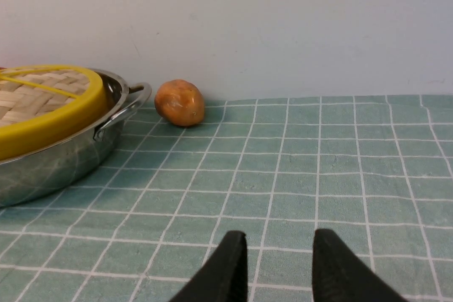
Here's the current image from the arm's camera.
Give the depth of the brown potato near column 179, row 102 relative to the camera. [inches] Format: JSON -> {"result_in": 19.9}
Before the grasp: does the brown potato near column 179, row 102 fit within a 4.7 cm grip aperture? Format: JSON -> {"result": false}
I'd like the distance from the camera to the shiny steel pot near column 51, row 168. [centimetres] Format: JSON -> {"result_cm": 36.6}
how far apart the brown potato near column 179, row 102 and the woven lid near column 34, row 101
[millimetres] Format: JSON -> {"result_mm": 165}
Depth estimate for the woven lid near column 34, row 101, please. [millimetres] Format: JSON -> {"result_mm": 401}
